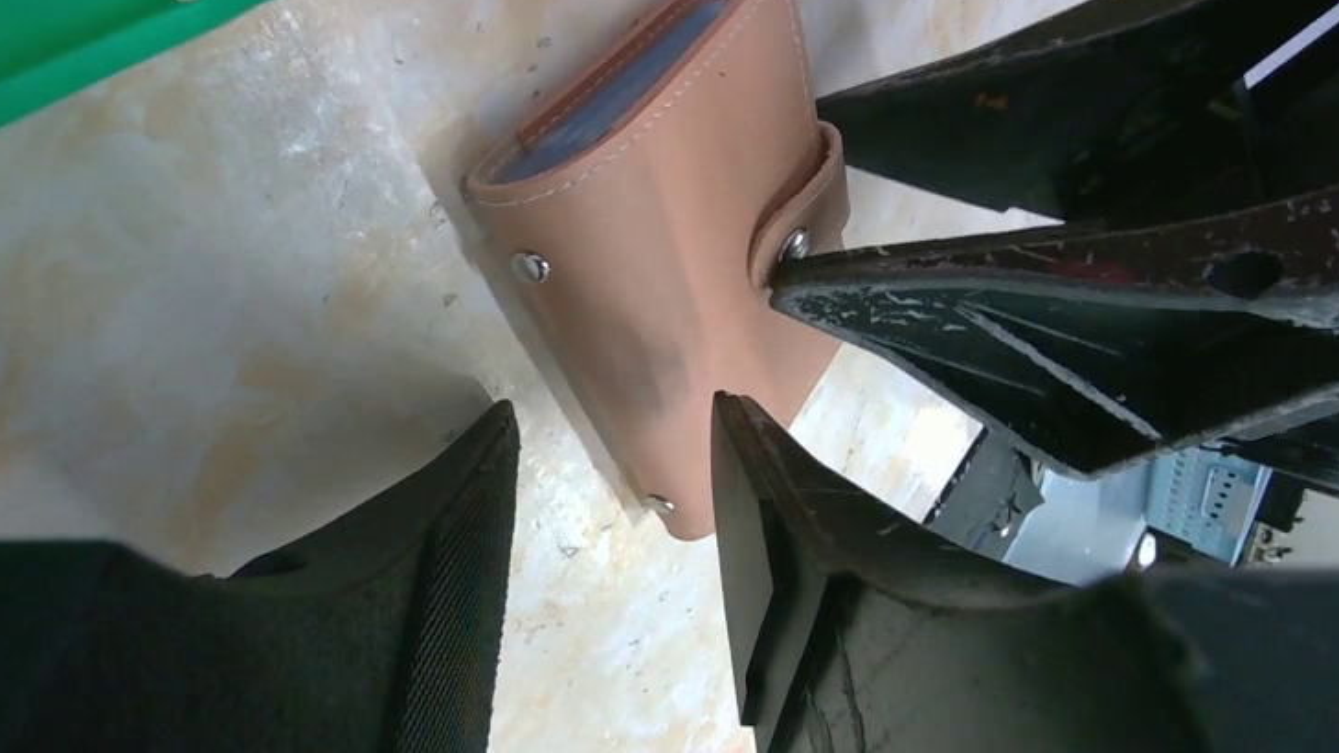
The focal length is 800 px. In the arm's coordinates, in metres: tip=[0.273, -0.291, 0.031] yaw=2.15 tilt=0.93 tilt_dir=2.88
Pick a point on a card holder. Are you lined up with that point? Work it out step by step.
Card holder: pixel (662, 182)
Where the gripper would land, going straight down: (603, 406)
Gap right in the image ≈ 0.002 m
Gap up in the image ≈ 0.044 m
Image right, in the arm's axes = (cos(yaw), sin(yaw)) = (cos(2.15), sin(2.15)) = (-0.547, 0.837)
Image up, in the arm's axes = (-sin(yaw), cos(yaw)) = (-0.837, -0.547)
Move = gap right × image right + gap up × image up = 0.002 × (-0.547, 0.837) + 0.044 × (-0.837, -0.547) = (-0.038, -0.022) m
Goal = tip + move = (0.273, -0.291) + (-0.038, -0.022) = (0.235, -0.313) m
Length of the move = √((-0.038)² + (-0.022)²) = 0.044 m
Lined up (within 0.02 m)? 0.044 ≥ 0.02, so no
